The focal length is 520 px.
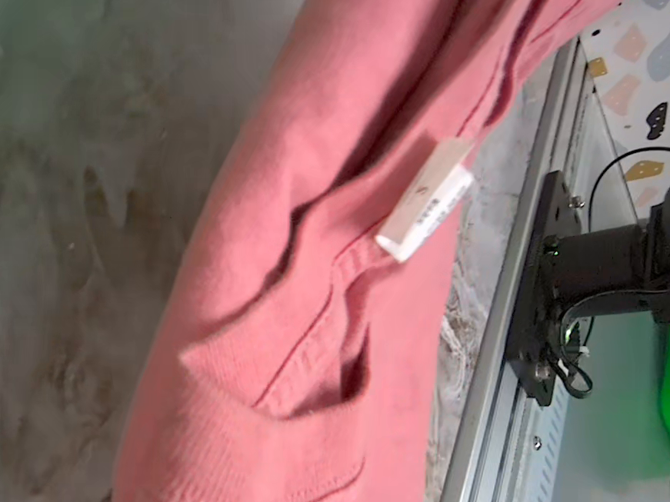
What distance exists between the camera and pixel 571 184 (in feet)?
1.873

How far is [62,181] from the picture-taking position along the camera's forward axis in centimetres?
15.4

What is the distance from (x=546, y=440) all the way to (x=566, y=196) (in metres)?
0.208

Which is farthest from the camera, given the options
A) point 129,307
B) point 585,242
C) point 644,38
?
point 644,38

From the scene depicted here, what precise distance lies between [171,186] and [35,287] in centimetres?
6.4

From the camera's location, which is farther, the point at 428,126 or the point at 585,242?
the point at 585,242

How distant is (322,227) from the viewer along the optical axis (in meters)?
0.121

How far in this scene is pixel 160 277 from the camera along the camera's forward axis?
6.99 inches

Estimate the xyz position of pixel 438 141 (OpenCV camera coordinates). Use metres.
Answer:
(0.024, -0.025, 0.144)

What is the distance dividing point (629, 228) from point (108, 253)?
0.398m

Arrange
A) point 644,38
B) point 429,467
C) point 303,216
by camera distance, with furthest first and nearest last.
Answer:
point 644,38, point 429,467, point 303,216

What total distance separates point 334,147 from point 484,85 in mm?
52

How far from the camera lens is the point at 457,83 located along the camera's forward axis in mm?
144

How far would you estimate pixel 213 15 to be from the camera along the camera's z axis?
222mm

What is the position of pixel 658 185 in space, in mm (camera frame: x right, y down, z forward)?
(398, -69, 778)

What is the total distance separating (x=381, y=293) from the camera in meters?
0.139

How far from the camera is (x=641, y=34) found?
0.662m

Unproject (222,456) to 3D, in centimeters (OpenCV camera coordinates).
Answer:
(-1.9, 3.3, 8.3)

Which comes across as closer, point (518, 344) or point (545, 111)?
point (518, 344)

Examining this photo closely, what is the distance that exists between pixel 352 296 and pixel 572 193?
1.597ft

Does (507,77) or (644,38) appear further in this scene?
(644,38)

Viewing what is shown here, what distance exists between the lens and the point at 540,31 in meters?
0.185

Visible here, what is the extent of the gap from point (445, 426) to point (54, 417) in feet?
0.799
